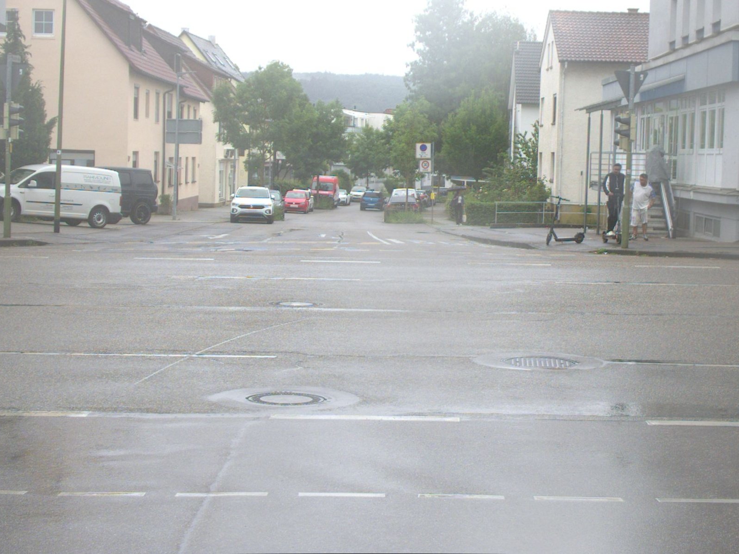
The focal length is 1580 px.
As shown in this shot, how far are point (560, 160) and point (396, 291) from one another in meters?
55.9

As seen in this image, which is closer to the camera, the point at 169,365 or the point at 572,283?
the point at 169,365

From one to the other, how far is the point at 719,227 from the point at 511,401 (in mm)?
29316

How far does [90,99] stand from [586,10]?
25936 mm

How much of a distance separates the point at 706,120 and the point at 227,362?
3043 centimetres

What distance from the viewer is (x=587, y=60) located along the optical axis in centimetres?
7372

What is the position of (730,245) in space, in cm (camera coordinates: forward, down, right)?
(3484, -68, 794)

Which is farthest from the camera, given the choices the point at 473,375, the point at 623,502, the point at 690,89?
the point at 690,89

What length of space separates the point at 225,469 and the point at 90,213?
38.1 metres

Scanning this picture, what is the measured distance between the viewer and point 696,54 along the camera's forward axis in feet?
145

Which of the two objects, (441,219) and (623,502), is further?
(441,219)

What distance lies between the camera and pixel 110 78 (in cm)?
6588

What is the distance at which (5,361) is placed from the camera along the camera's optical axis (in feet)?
51.7

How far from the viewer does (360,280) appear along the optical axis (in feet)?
81.2

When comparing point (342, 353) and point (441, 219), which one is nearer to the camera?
point (342, 353)

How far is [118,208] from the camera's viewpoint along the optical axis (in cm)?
4807

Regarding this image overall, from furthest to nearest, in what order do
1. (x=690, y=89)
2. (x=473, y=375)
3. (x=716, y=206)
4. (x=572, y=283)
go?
(x=690, y=89)
(x=716, y=206)
(x=572, y=283)
(x=473, y=375)

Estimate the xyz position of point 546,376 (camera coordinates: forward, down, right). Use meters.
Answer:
(15.13, 0.94, 1.69)

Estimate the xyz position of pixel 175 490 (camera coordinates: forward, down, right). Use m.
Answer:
(9.74, 1.31, -1.19)

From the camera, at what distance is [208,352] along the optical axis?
16.7m

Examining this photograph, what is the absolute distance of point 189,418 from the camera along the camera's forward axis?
1268 centimetres

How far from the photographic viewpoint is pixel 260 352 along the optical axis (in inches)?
664

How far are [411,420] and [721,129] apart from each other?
101 feet
